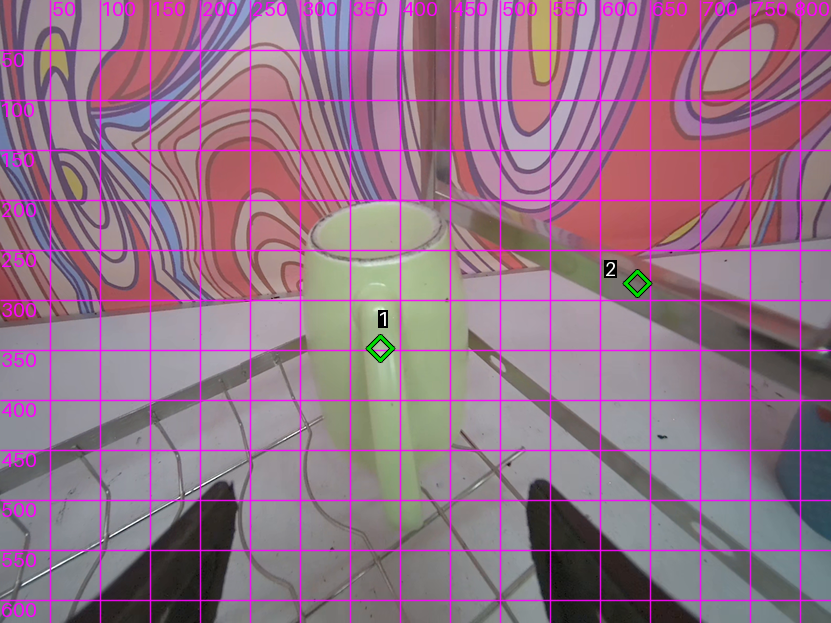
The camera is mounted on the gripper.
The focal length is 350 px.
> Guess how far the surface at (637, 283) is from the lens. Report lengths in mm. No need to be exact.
112 mm
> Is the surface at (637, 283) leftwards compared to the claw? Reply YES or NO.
NO
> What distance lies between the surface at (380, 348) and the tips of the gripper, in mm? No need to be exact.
46 mm
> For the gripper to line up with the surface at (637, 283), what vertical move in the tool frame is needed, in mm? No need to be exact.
up by 43 mm
